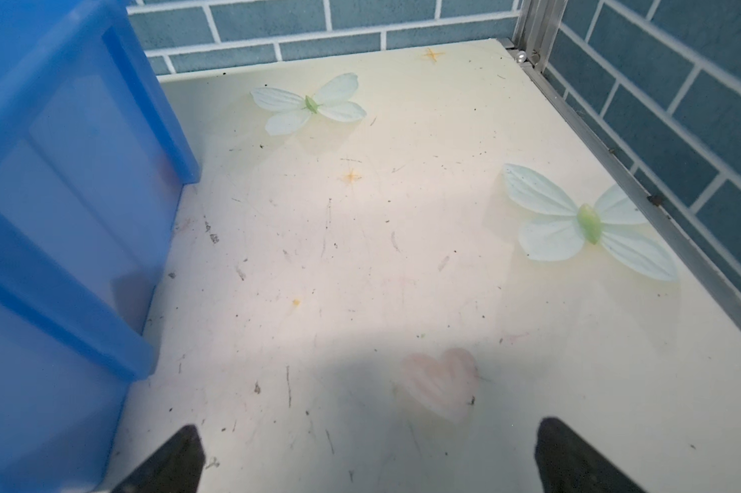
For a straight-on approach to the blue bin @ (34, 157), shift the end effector 120 millimetres left and 58 millimetres up.
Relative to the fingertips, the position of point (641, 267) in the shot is higher.
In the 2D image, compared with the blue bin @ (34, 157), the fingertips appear lower.
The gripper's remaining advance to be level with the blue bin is 60 millimetres.
